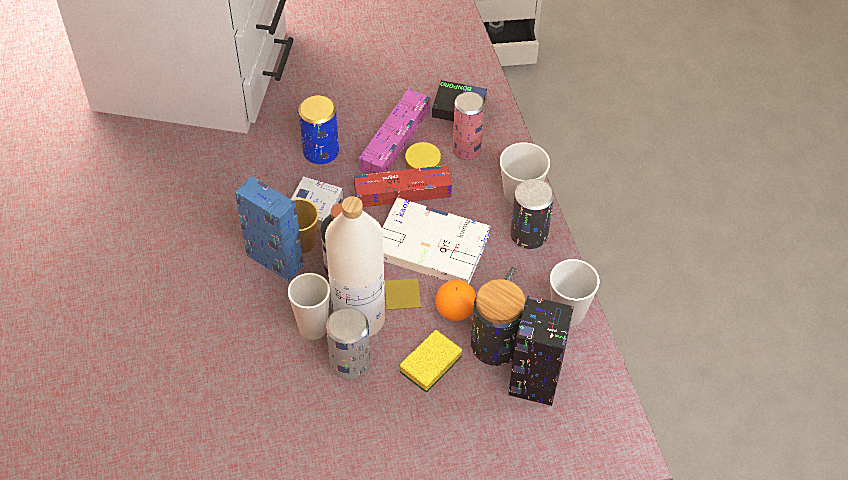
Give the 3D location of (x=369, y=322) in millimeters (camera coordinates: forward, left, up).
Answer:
(2013, 89, -134)

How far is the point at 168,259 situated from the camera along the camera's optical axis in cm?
213.6

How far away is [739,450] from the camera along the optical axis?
8.549ft

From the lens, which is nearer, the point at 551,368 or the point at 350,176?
the point at 551,368

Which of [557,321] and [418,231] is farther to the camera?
[418,231]

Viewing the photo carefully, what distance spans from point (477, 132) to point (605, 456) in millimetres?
628

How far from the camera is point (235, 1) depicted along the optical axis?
2.05 m

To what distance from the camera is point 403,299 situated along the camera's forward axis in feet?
6.86

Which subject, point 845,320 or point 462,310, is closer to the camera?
point 462,310

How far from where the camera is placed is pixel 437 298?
2.04 metres

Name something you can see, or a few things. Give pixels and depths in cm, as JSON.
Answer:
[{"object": "cup", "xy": [574, 286], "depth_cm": 206.9}]

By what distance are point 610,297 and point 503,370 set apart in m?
0.86

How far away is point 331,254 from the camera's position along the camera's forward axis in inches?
73.81

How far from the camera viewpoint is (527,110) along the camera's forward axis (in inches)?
124.04

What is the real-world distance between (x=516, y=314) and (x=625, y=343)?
906 mm

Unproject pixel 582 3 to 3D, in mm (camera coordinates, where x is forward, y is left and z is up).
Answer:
(3377, -433, 645)

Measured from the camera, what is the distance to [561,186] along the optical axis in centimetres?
300.9

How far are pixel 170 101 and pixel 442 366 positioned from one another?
0.73 meters
